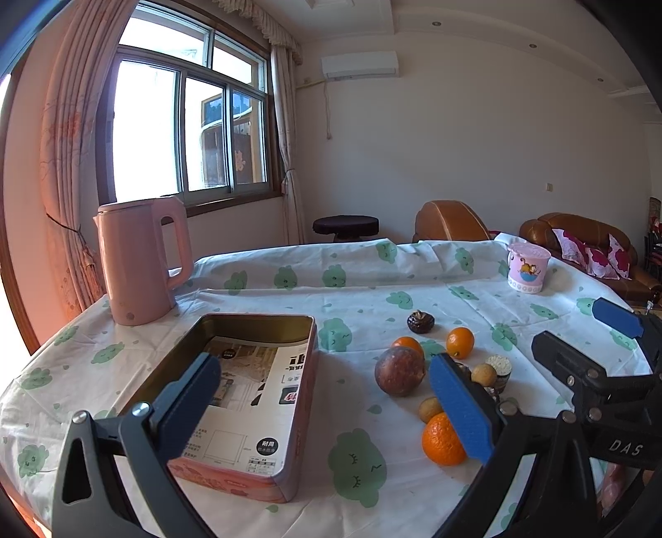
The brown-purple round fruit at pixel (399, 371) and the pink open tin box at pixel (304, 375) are 8.4 cm apart.
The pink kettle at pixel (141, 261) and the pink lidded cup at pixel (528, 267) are 71.1 cm apart.
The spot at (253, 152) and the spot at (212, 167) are 66.6 cm apart.
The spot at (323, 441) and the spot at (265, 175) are 239.4 cm apart.
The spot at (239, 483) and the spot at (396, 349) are 17.6 cm apart.
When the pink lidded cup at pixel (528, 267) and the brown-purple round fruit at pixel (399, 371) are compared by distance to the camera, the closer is the brown-purple round fruit.
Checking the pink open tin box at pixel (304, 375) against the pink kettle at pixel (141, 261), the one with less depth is the pink open tin box.
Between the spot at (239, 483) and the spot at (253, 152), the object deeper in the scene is the spot at (253, 152).
